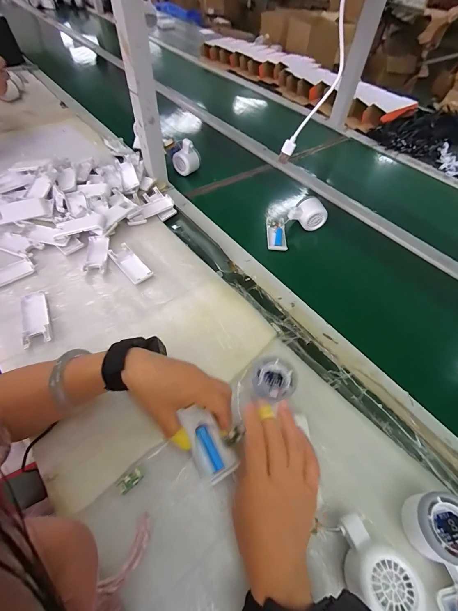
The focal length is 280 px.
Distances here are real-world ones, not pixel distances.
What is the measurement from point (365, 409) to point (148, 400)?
11.75 inches

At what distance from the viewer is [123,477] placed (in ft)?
1.08

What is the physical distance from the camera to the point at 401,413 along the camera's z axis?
38.8 cm

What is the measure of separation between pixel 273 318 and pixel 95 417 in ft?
0.99

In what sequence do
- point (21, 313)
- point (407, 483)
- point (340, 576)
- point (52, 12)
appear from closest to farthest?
point (340, 576)
point (407, 483)
point (21, 313)
point (52, 12)

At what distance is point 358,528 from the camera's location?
28.7cm

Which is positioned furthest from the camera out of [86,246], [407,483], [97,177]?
[97,177]

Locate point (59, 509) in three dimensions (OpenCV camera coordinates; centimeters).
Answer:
(-19.0, 22.9, 31.3)

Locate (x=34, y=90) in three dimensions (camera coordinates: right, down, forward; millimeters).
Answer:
(-717, -790, 1027)

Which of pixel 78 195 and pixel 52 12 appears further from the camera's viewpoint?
pixel 52 12

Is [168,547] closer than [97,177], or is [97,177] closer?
[168,547]

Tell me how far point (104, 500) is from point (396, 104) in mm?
1386

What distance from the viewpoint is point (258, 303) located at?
50.0 centimetres

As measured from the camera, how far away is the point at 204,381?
1.097ft

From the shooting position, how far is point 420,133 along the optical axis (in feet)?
2.95

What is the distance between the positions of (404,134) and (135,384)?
110.0 cm

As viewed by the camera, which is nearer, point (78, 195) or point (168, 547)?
point (168, 547)

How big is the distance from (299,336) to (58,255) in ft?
1.55

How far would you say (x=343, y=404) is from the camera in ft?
1.31

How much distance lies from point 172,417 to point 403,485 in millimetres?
293

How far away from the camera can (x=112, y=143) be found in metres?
0.78

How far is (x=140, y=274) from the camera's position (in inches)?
19.90

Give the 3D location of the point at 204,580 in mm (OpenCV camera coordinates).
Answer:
(-25, 279, 282)
